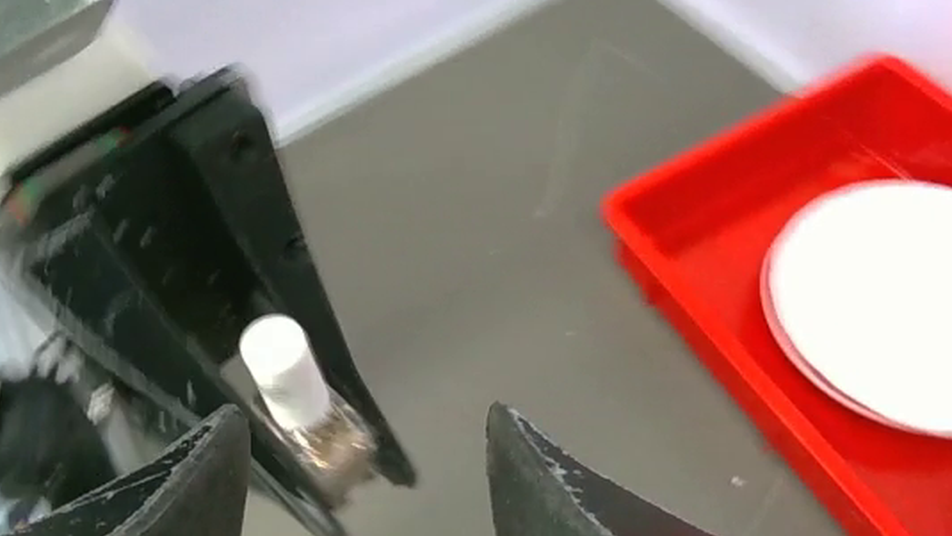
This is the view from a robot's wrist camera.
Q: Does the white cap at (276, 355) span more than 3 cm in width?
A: no
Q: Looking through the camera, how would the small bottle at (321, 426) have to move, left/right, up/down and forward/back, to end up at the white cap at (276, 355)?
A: 0.8 cm left, 2.1 cm up and 2.5 cm back
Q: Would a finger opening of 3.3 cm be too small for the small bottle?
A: no
